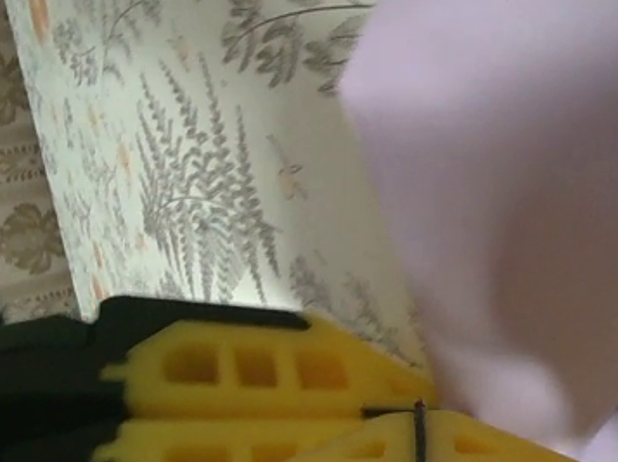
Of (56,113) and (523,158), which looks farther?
(56,113)

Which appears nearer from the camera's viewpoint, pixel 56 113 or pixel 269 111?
pixel 269 111

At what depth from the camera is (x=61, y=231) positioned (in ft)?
2.09

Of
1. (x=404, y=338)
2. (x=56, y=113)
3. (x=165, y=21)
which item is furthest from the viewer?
(x=56, y=113)

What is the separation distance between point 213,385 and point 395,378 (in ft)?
0.11

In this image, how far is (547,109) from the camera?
89mm

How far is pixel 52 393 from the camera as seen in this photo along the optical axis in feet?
0.37

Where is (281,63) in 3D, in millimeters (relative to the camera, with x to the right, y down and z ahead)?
(-6, -40, 161)

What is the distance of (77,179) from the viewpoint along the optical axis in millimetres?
482

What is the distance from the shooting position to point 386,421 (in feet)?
0.28

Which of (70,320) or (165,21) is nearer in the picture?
(70,320)

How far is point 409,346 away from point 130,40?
19.0 cm

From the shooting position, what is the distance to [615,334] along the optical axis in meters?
0.09

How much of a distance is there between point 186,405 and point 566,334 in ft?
0.20

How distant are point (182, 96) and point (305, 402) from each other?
0.465 feet

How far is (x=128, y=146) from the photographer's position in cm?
32.3

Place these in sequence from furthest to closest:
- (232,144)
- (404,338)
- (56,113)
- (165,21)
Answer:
(56,113), (165,21), (232,144), (404,338)

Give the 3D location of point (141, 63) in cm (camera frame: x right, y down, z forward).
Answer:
(-6.4, -6.5, 26.9)

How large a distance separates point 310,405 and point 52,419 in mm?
40

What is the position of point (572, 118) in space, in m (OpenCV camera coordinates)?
(0.035, -0.015, 0.085)

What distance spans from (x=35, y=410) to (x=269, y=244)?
9.4cm

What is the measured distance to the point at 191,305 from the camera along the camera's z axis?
0.14 metres

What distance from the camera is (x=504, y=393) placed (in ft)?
0.37
